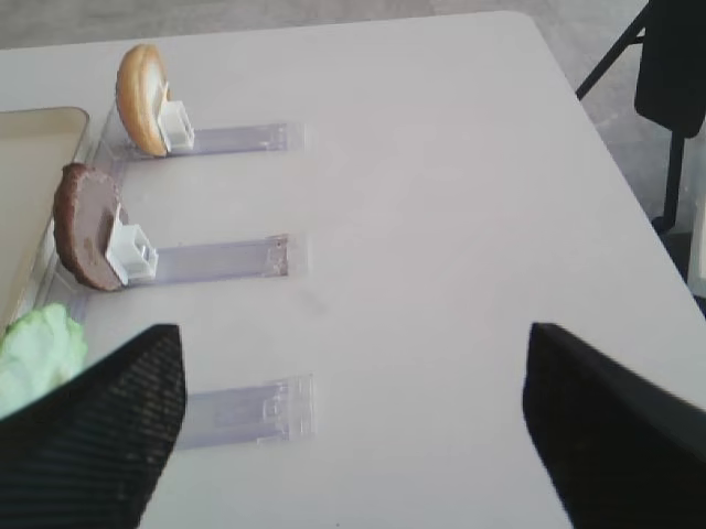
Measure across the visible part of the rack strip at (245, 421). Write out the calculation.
Actual size ≈ 3.4 cm
Endpoints: (241, 388), (248, 442)
Size in pixels = √((248 − 241)² + (442 − 388)²) = 54 px
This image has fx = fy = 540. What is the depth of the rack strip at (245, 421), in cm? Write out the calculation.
Depth = focal length × actual size ÷ size in pixels = 540 × 3.4 ÷ 54 = 34.0 cm
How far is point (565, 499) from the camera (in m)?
0.104
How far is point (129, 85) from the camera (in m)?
0.437
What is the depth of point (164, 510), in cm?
30.5
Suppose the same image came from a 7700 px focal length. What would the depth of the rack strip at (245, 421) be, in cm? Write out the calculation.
Depth = focal length × actual size ÷ size in pixels = 7700 × 3.4 ÷ 54 = 484.8 cm
